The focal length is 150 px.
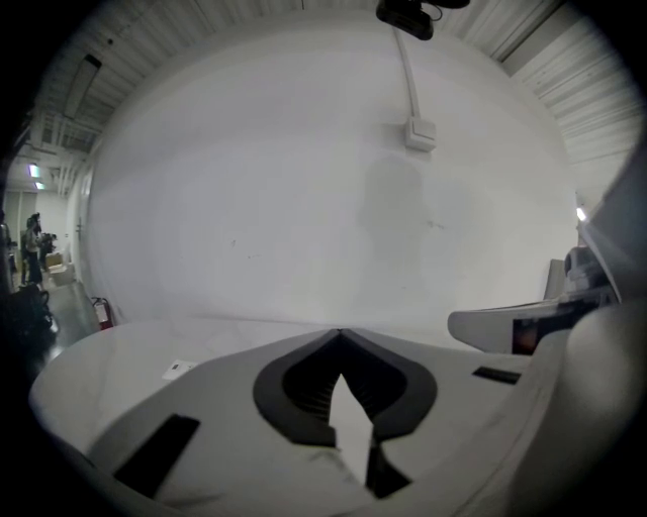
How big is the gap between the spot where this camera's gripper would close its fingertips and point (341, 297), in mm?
299

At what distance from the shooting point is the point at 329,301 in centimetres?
40.3

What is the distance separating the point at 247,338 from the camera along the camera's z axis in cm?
30.6

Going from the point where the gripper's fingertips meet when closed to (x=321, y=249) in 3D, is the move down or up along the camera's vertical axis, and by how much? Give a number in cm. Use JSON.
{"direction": "up", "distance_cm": 6.8}

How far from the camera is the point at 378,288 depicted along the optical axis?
0.40 metres

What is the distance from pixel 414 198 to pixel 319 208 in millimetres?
264

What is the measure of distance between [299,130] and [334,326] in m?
0.57

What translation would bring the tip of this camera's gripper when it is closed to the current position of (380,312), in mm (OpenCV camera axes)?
(131, 108, 294)

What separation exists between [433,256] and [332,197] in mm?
332

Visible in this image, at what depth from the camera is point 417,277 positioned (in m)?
0.40

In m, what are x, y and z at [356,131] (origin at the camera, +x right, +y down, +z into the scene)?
(0.070, -0.351, 0.357)

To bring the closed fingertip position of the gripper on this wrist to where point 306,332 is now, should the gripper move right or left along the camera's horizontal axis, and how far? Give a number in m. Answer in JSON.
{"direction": "left", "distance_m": 0.072}

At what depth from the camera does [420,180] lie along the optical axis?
37.1 centimetres

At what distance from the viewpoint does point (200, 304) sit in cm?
40.0

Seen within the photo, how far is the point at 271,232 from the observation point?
390 millimetres

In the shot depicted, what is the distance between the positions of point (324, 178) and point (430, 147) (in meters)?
0.32

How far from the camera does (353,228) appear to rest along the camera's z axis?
0.39 m

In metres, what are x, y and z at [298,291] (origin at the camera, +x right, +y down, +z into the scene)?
(-0.089, 0.098, 0.401)

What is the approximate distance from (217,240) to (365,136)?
20.57 inches

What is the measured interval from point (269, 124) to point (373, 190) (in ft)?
1.22

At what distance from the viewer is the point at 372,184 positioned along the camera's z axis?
37.5 centimetres

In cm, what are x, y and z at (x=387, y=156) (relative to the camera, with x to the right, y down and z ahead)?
(15.6, -27.8, 36.5)
